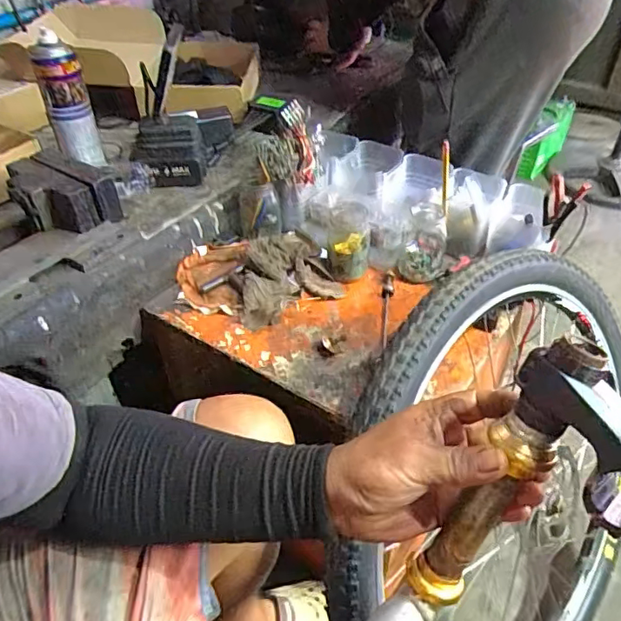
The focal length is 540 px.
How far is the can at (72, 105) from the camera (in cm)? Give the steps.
Edge pixels: (45, 27), (87, 165)
Real size ≈ 21.8 cm
Size in pixels = √((87 - 45)² + (165 - 27)²) = 144 px
Depth = focal length × real size / size in pixels = 540 × 21.8 / 144 = 81.8 cm
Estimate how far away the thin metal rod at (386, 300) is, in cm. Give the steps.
Edge pixels: (390, 270), (382, 349)
Real size ≈ 11.0 cm
Size in pixels = √((390 - 382)² + (349 - 270)²) = 79 px
Depth = focal length × real size / size in pixels = 540 × 11.0 / 79 = 75.2 cm
